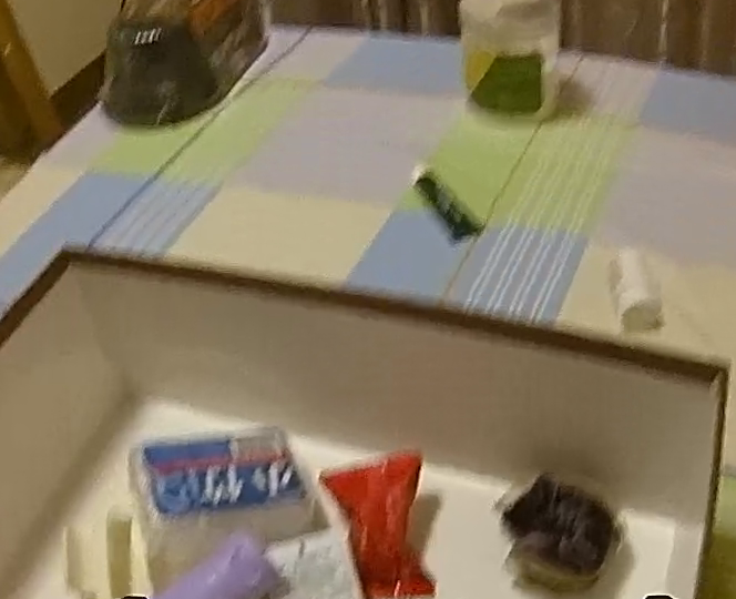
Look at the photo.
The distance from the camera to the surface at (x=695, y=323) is 482 mm.
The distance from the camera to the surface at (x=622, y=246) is 540 mm.
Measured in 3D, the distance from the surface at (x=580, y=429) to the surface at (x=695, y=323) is 164 mm.
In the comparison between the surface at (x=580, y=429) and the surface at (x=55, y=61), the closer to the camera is the surface at (x=580, y=429).
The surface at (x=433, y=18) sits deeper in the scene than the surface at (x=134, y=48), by 973 mm.
